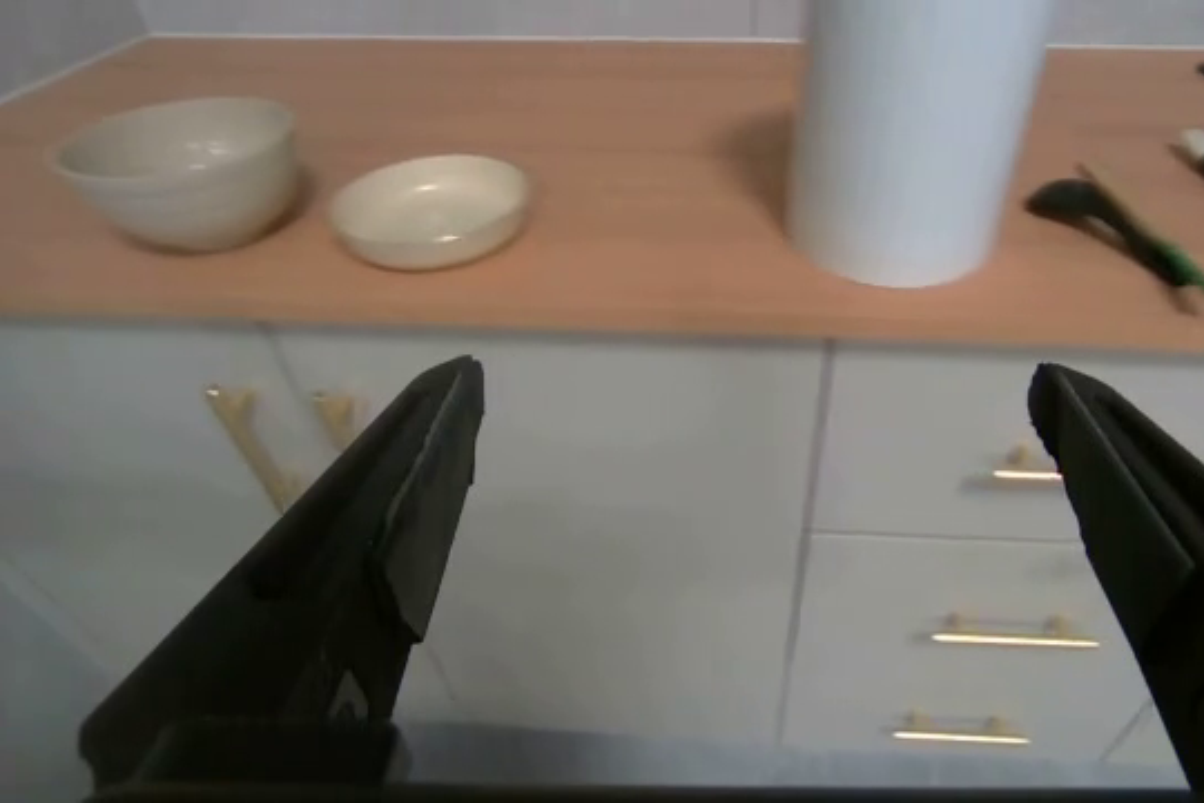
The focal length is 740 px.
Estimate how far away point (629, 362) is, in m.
0.490
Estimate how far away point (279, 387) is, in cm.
53.7
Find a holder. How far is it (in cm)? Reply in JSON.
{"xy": [921, 134], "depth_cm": 39.5}
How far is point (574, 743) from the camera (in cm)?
100.5
